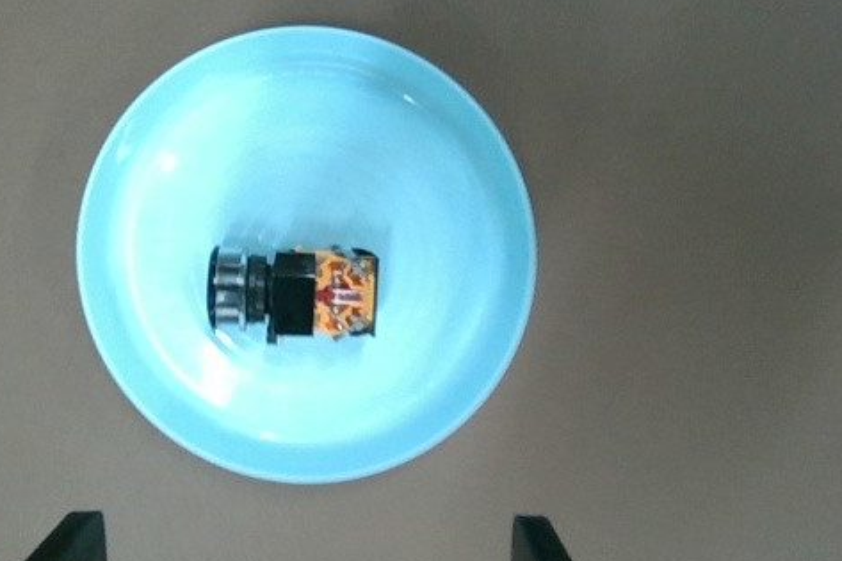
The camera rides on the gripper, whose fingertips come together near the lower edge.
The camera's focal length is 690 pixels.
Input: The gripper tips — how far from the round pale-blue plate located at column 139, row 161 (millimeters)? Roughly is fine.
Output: Around 180 mm, I'd say.
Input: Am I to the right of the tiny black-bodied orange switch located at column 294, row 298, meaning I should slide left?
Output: Yes
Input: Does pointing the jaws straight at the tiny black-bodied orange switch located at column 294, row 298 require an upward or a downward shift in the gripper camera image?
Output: Up in the wrist-cam view.
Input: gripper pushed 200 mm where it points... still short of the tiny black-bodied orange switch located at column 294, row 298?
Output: No
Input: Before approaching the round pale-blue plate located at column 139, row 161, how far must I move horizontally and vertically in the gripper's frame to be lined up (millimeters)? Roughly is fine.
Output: It's 76 mm to the left and 105 mm up in the gripper's frame.
